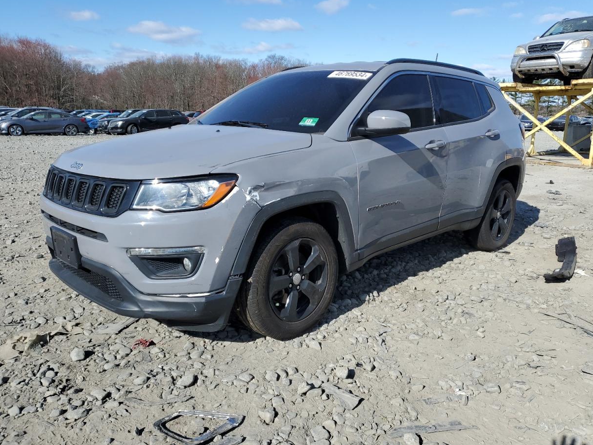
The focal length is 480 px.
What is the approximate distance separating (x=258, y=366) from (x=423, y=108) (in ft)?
8.25

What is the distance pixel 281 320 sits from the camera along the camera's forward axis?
3138 mm

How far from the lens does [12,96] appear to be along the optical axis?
6090 cm

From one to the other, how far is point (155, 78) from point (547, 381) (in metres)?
82.2

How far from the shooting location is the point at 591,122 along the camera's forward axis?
63.6ft

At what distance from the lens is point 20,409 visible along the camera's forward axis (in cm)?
251

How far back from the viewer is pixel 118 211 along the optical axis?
268cm

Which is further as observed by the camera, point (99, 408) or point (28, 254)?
point (28, 254)

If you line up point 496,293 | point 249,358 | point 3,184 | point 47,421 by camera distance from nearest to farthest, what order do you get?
point 47,421
point 249,358
point 496,293
point 3,184

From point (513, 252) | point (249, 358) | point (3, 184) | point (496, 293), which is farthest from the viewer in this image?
point (3, 184)

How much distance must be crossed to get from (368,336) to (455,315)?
2.67 ft

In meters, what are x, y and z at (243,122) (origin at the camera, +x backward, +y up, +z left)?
(-3.68, 0.76, 0.40)

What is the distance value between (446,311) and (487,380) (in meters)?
0.98

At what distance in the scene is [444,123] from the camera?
424 cm

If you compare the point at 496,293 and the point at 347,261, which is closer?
the point at 347,261

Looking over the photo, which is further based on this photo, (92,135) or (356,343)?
(92,135)

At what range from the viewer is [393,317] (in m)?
3.68

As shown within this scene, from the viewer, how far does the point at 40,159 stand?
1342cm

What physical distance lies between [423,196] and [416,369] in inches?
58.6

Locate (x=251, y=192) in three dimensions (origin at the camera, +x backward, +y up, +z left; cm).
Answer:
(-274, 17, 26)

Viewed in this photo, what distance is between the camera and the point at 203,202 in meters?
2.64

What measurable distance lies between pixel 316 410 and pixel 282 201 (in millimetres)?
1185

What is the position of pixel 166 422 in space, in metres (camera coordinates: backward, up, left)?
(-2.46, -1.01, 0.66)
